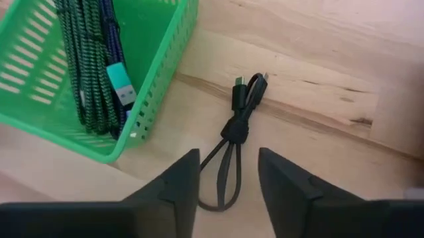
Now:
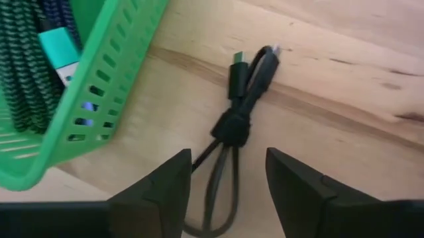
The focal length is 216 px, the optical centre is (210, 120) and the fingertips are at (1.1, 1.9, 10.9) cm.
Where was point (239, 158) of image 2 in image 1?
[241, 152]
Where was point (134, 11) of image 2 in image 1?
[169, 50]
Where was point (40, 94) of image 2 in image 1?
[105, 106]
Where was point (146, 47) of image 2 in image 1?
[172, 74]
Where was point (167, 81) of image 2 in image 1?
[186, 97]
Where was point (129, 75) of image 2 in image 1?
[161, 93]
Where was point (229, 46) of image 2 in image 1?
[231, 72]
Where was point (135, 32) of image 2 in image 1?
[168, 64]
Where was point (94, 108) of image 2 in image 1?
[142, 115]
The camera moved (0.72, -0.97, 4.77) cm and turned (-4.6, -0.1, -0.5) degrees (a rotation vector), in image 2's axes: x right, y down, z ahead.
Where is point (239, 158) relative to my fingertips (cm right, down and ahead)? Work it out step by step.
Same point in image 1: (241, 152)
Lens distortion: small
With the camera's turn undone = (241, 152) rotated by (4.6, 0.1, 0.5) degrees = (241, 135)
Parallax in y = 135 - 158 = -23 px
Pixels from centre = 135 - 120 = 15 px
Depth = (focal length * move down - pixels from centre * move ahead) / parallax = (216 * (-0.97) - 15 * 4.77) / (-23) = (-209.52 - 71.55) / (-23) = -281.07 / (-23) = 12.2 cm
Right of the camera = (x - centre x) * depth / focal length = (239 - 210) * 12.2 / 216 = 1.6 cm
Down from the camera = (y - centre y) * depth / focal length = (158 - 120) * 12.2 / 216 = 2.1 cm
Offset = (right, down, depth) - fingertips = (1.6, 2.1, 12.2) - (1.1, 1.9, 10.9) = (0.5, 0.2, 1.3) cm
Between the fingers? maybe
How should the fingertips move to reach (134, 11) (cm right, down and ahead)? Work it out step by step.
Same point in image 1: (169, 50)
Lens distortion: small
With the camera's turn undone = (169, 50) rotated by (4.6, 0.1, 0.5) degrees = (169, 30)
Parallax in x = 169 - 134 = 35 px
Pixels from centre = 169 - 210 = -41 px
Depth = (focal length * move right - pixels from centre * move ahead) / parallax = (216 * 0.72 - (-41) * 4.77) / 35 = (155.52 - (-195.57)) / 35 = 351.09 / 35 = 10.0 cm
Right of the camera = (x - centre x) * depth / focal length = (134 - 210) * 10.0 / 216 = -3.5 cm
Down from the camera = (y - centre y) * depth / focal length = (11 - 120) * 10.0 / 216 = -5.0 cm
Offset = (right, down, depth) - fingertips = (-3.5, -5.0, 10.0) - (1.1, 1.9, 10.9) = (-4.6, -6.9, -0.9) cm
Between the fingers? no
